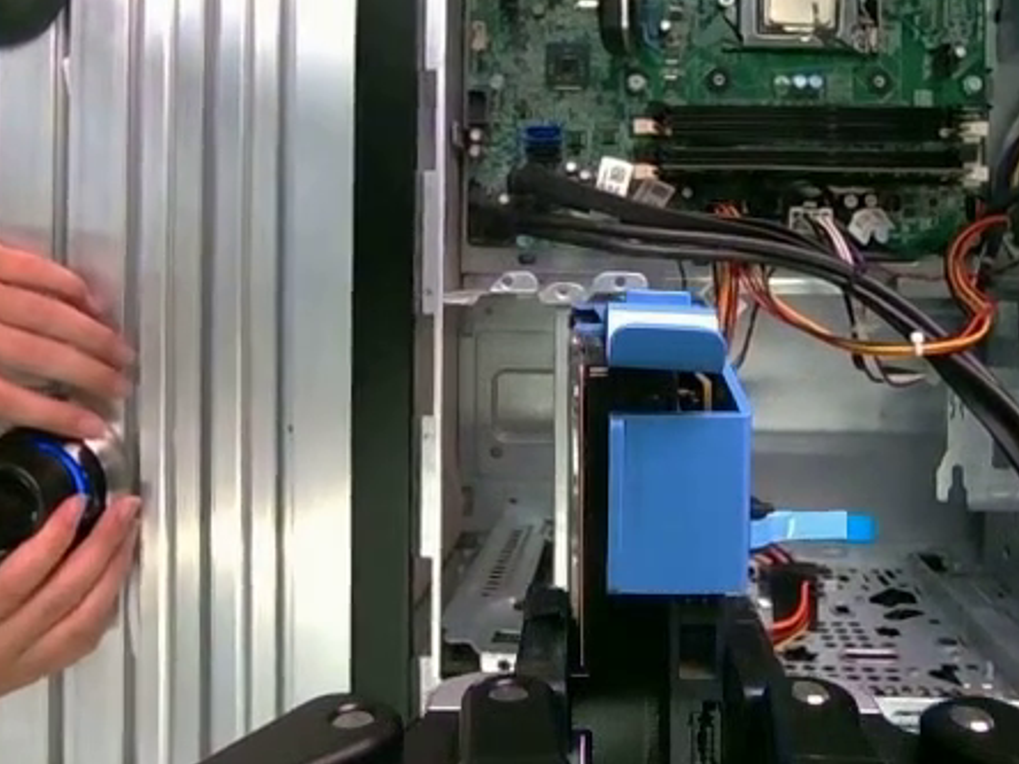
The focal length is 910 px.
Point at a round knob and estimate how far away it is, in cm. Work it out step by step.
Location: (30, 471)
Edges: (27, 430), (27, 538)
Apparent size = 538 - 430 = 108 px
True size ≈ 5.2 cm
Depth = focal length × true size / apparent size = 910 × 5.2 / 108 = 43.8 cm
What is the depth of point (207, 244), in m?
0.46
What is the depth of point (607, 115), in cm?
42.8
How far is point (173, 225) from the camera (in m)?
0.46
